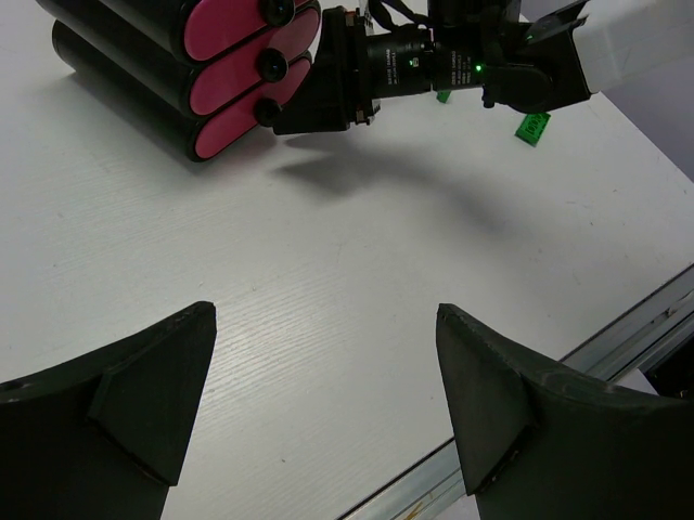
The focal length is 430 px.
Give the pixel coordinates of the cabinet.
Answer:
[131,76]

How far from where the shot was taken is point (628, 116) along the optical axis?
70.4 centimetres

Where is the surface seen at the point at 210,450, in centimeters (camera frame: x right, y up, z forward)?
(-10.0, -14.5, 33.0)

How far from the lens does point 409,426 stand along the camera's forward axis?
37.1 cm

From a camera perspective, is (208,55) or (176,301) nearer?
(208,55)

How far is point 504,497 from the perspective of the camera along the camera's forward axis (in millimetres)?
87

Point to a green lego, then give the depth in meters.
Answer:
[531,127], 0.580 meters

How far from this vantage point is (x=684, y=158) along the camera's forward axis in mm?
659

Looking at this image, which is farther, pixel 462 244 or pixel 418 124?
pixel 418 124

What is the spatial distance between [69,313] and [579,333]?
49.6 centimetres

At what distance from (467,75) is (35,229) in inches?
16.12

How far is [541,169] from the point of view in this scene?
1.842 ft

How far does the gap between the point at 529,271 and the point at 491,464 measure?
428 mm

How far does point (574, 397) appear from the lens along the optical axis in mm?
68

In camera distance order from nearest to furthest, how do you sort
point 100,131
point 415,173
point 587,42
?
point 587,42, point 100,131, point 415,173

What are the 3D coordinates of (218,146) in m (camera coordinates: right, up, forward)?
(-0.124, 0.121, 0.436)

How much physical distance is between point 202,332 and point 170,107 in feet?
1.13

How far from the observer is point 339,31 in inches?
14.03

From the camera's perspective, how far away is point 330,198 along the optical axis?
1.526 ft
